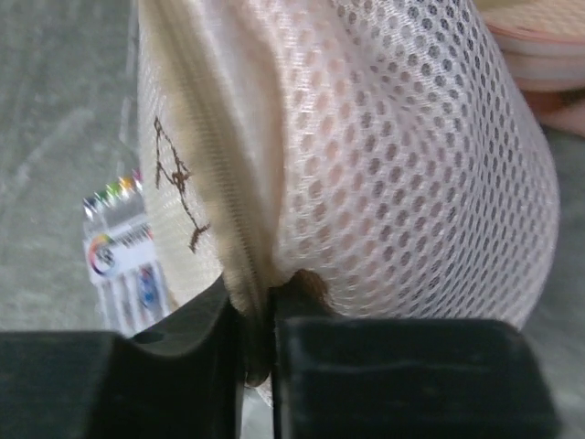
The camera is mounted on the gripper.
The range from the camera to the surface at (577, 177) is 158 millimetres.
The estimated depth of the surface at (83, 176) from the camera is 279 millimetres.
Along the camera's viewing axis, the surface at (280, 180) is 90 millimetres out.
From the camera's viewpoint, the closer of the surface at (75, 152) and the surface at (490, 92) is the surface at (490, 92).
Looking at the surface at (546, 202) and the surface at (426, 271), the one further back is the surface at (546, 202).
